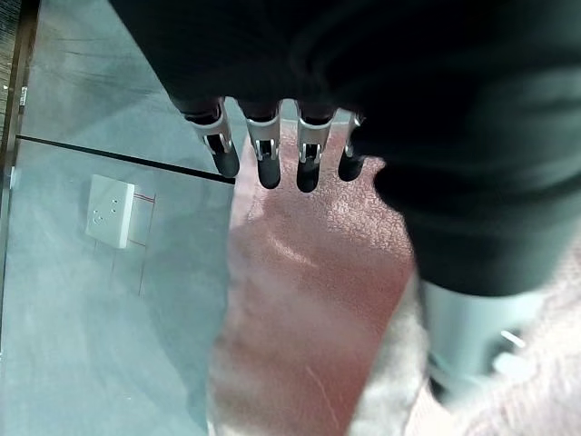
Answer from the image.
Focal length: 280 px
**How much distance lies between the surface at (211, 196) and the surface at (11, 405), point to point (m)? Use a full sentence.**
From the surface at (211, 196) to the surface at (11, 405) it is 0.584 metres.

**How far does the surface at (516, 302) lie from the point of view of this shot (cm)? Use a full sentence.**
From the viewpoint of this photo, the surface at (516, 302) is 7.0 centimetres away.

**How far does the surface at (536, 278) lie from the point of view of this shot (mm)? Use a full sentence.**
The range from the camera to the surface at (536, 278) is 62 millimetres.

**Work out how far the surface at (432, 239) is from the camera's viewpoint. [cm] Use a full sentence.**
The distance between the lens and the surface at (432, 239) is 6.6 centimetres.

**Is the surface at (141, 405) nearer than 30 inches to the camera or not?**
Yes.

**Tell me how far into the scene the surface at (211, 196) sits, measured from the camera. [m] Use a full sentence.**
The surface at (211, 196) lies at roughly 0.294 metres from the camera.

